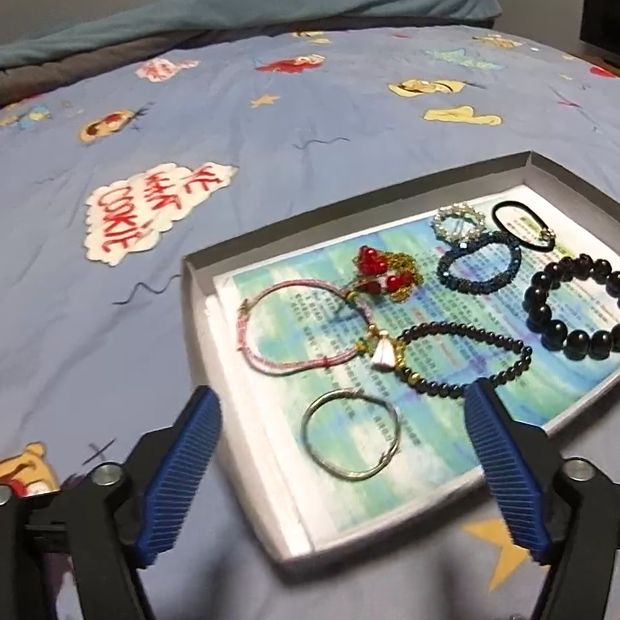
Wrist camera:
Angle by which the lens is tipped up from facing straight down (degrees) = 43
